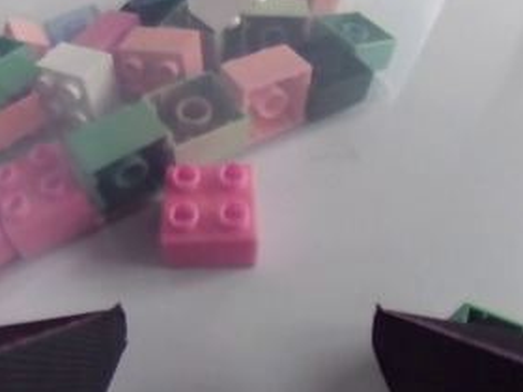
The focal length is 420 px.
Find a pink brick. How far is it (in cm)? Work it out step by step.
Location: (210, 211)
Opposite edges: (208, 165), (208, 266)
Apparent size = 266 − 165 = 101 px
Actual size ≈ 3.5 cm
Depth = focal length × actual size ÷ apparent size = 420 × 3.5 ÷ 101 = 14.6 cm
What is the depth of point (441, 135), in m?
0.189
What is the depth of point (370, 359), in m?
0.129
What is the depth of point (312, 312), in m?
0.138
